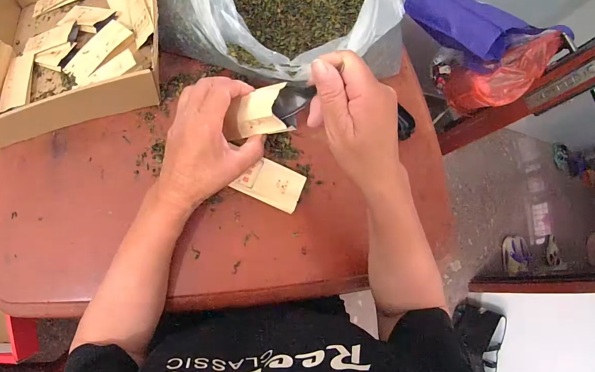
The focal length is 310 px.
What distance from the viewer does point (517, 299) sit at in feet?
4.395

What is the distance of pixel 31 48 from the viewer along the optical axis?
33.4 centimetres

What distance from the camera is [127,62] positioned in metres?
0.357

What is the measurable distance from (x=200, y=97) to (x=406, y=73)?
0.423 meters

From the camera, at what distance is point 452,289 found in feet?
4.773

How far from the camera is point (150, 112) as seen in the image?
37.8 cm

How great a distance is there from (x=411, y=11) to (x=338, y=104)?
51.2 centimetres

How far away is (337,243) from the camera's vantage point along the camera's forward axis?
414 millimetres

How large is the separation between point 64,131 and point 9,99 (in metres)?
0.123

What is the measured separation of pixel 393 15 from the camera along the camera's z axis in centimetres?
38.0

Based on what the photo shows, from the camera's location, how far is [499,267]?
5.228 ft

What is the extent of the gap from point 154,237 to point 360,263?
27.6 centimetres

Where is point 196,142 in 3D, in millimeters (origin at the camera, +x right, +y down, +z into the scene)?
(-93, -43, 283)

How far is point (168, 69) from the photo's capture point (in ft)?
1.320

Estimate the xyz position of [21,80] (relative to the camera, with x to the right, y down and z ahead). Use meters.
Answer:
(-0.394, -0.183, 0.315)

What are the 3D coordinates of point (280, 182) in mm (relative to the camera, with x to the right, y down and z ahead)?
(-21, -4, 398)

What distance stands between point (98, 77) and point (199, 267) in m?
0.301
